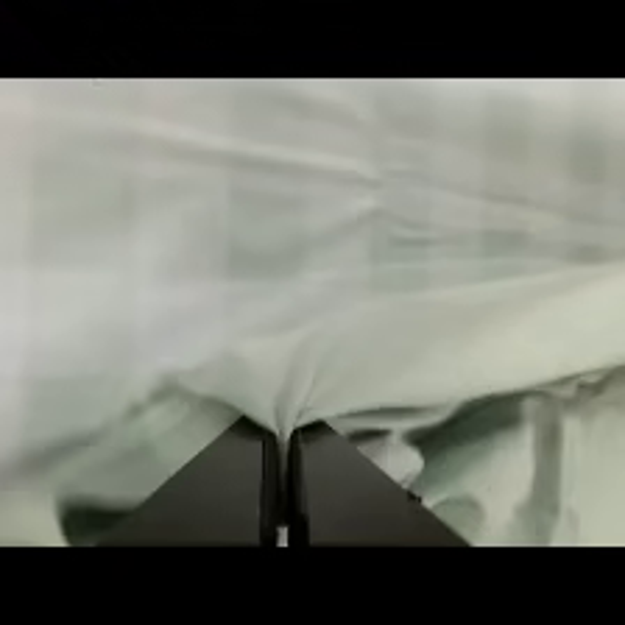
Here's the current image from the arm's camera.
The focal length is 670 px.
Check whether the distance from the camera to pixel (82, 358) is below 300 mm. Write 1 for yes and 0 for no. 1
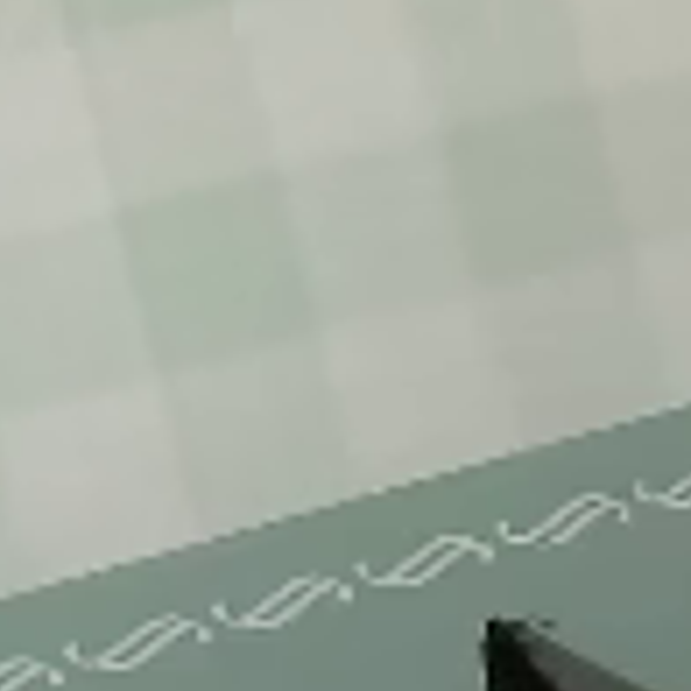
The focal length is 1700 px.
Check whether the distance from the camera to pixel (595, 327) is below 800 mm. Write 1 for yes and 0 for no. 1
